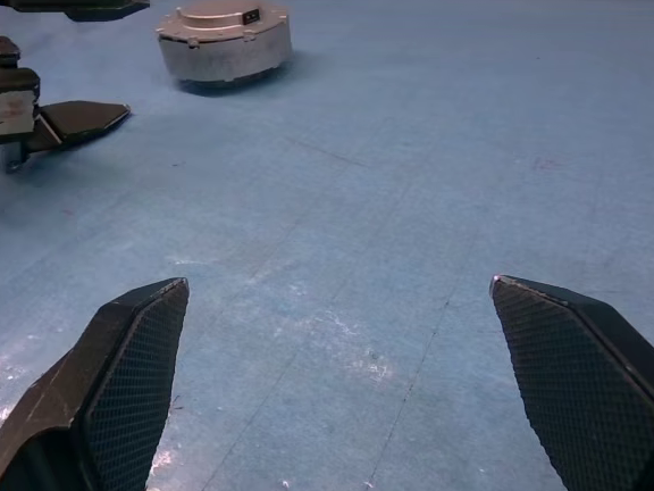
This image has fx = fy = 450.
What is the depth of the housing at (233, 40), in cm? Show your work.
Real size ≈ 9.1 cm
Edges: (161, 48), (289, 35)
Size in the image = √((289 − 161)² + (48 − 35)²) = 129 px
Distance = focal length × real size / size in the image = 450 × 9.1 / 129 = 31.7 cm
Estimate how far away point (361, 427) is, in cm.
14.1
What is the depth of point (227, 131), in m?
0.284
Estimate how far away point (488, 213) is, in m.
0.203
